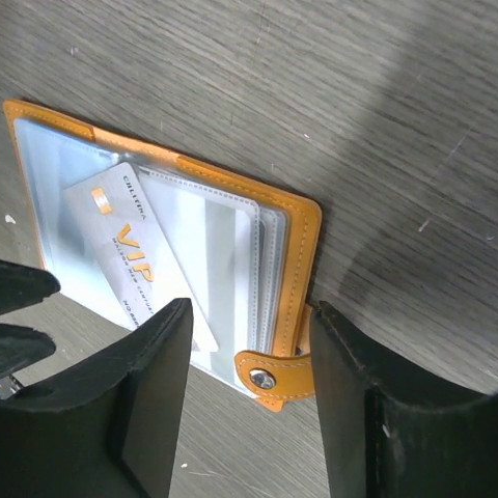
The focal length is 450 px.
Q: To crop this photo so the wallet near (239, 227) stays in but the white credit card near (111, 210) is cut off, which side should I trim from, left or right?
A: left
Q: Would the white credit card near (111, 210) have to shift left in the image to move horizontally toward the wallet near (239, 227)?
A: no
